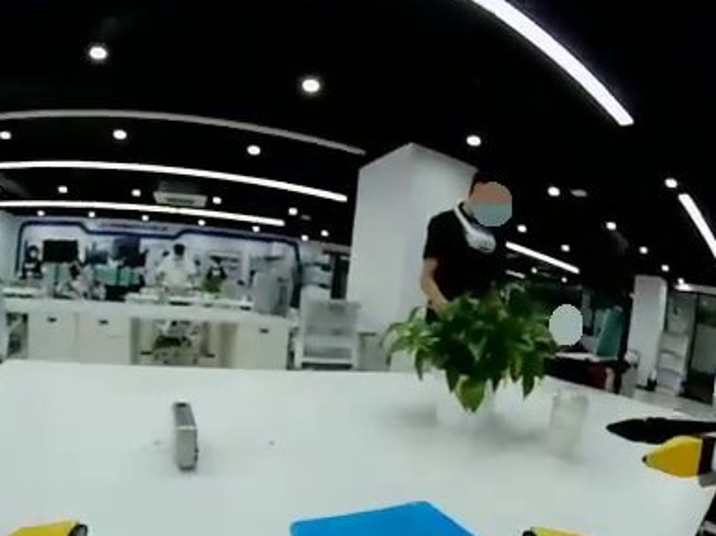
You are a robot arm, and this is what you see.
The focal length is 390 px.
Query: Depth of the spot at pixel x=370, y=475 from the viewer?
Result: I'd estimate 53.4 cm.
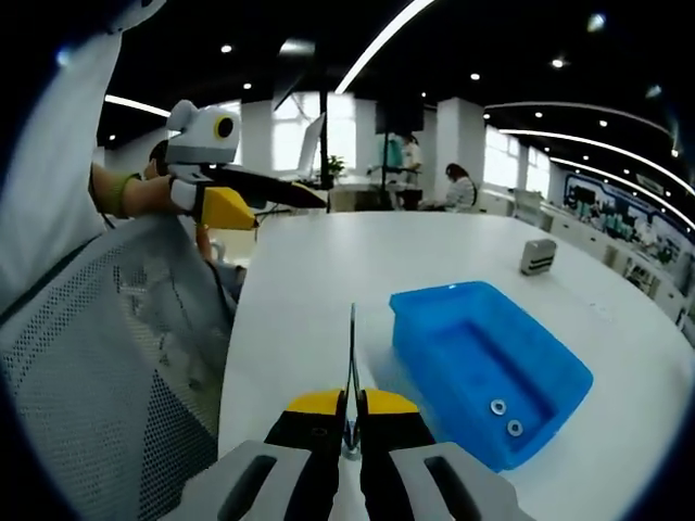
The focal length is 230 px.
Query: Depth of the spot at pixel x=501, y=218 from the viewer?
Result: I'd estimate 87.0 cm.
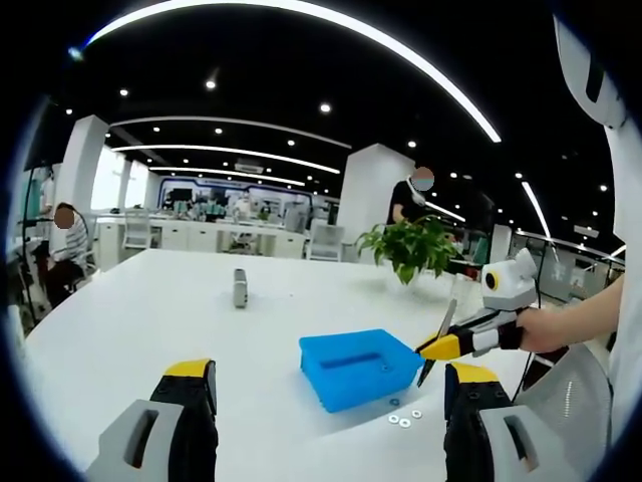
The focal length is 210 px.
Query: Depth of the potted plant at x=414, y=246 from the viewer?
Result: I'd estimate 68.4 cm.
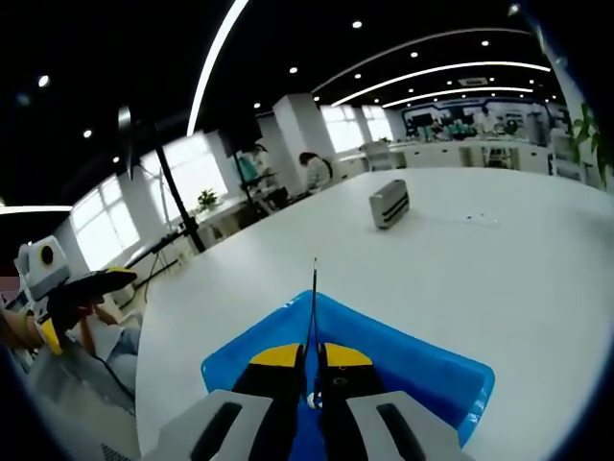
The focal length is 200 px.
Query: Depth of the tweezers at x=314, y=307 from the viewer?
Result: I'd estimate 17.2 cm.
